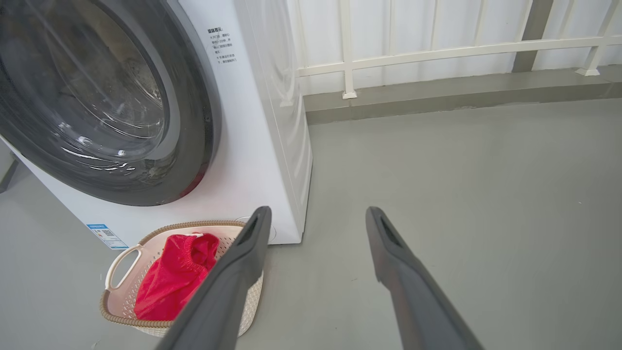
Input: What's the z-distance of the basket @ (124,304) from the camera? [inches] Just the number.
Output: 19.7
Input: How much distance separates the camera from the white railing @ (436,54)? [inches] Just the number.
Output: 46.7
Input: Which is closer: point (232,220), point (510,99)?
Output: point (232,220)
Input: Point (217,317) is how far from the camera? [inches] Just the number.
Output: 2.5
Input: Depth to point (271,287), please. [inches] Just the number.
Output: 23.2
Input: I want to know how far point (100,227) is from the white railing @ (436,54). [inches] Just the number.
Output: 61.8
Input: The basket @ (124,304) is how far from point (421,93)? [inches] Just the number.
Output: 56.8
